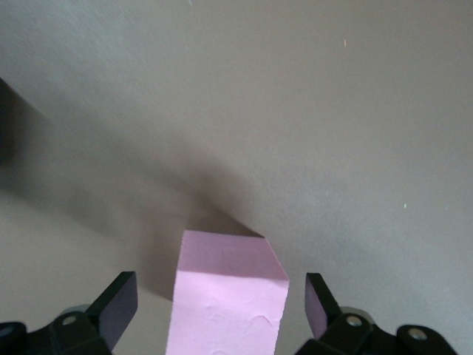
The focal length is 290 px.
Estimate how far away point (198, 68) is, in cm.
18.5
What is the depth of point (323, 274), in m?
0.227
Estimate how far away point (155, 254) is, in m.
0.207
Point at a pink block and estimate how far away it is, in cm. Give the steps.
Location: (232, 285)
Endpoints: (174, 291), (284, 305)
Size in pixels = √((284 - 174)² + (305 - 291)²) = 111 px
Real size ≈ 6.0 cm
Depth = focal length × real size / size in pixels = 290 × 6.0 / 111 = 15.7 cm
